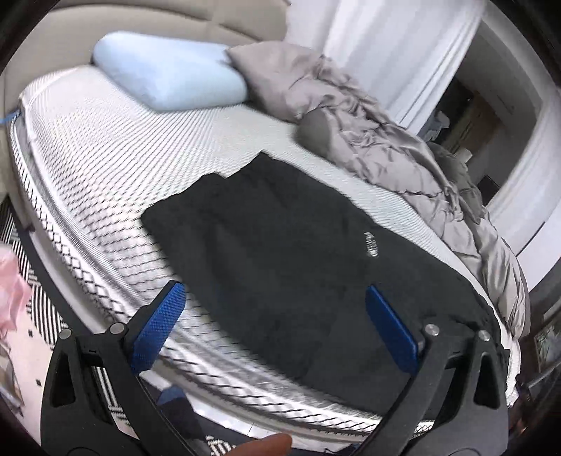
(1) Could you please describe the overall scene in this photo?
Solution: The photo looks down at a mattress with a pale patterned surface, with a dark piece of fabric spread across it, a light blue pillow and a crumpled grey cover. White curtains hang in the background, and black gripper fingers with blue parts reach in from the bottom of the view.
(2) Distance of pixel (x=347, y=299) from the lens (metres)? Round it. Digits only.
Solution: 0.28
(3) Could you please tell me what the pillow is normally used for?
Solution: Resting the head while sleeping
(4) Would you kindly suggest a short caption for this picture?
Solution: A gripper facing dark fabric on a bed
